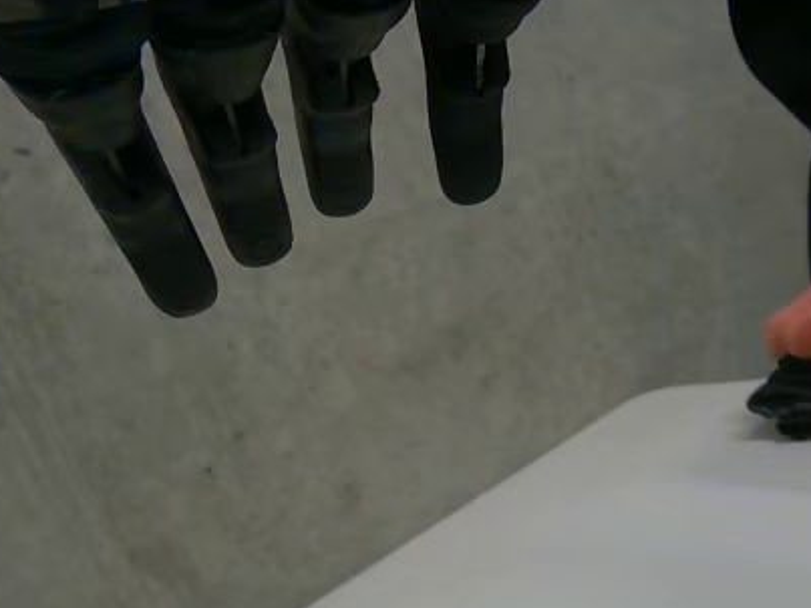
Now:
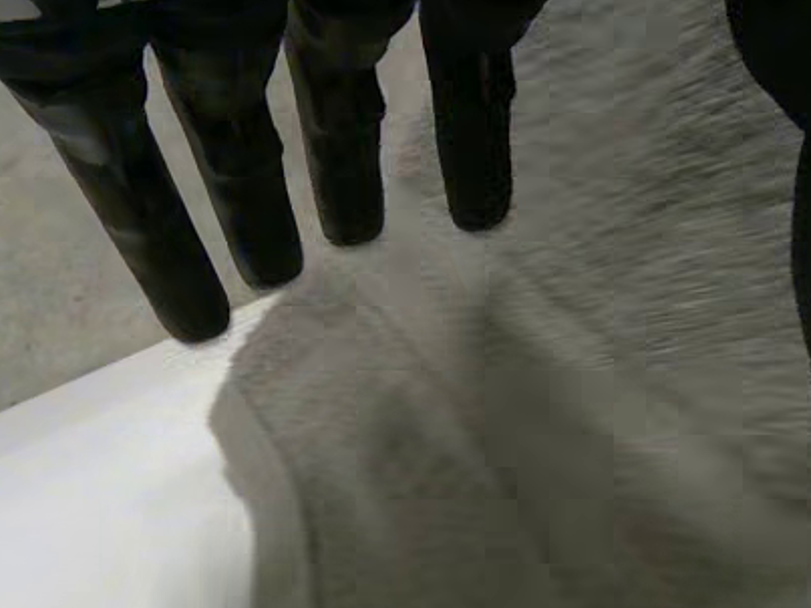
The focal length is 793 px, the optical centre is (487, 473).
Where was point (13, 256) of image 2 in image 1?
out of view
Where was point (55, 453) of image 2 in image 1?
out of view
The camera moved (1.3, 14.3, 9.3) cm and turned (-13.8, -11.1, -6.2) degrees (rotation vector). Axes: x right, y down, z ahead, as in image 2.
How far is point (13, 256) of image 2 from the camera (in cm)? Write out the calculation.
Same point in image 1: out of view, so can't triangulate
Depth ≈ 52.8 cm
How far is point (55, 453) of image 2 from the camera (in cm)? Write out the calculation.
Same point in image 1: out of view, so can't triangulate
Depth ≈ 37.5 cm
